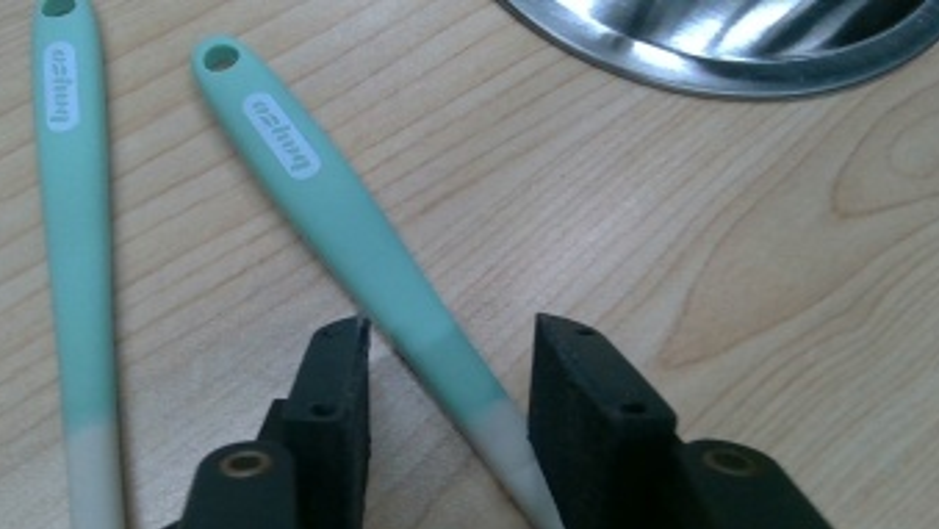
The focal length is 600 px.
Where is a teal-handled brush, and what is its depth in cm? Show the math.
Pixel: (65, 34)
Opposite edges: (51, 283), (109, 280)
Span in pixels = √((109 − 51)² + (283 − 280)²) = 58 px
Real span ≈ 1.2 cm
Depth = focal length × real span / span in pixels = 600 × 1.2 / 58 = 12.4 cm
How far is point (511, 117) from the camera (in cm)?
13.9
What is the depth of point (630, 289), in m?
0.125
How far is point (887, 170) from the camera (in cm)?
13.6
